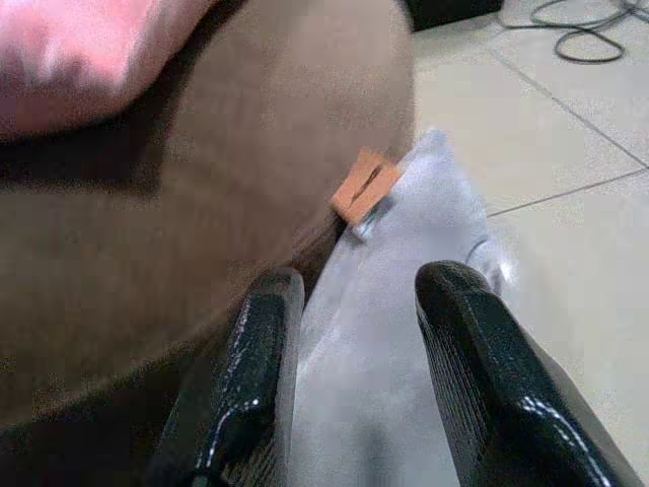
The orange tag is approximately 1.9 in in width.
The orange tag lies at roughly 10.7 in from the camera.
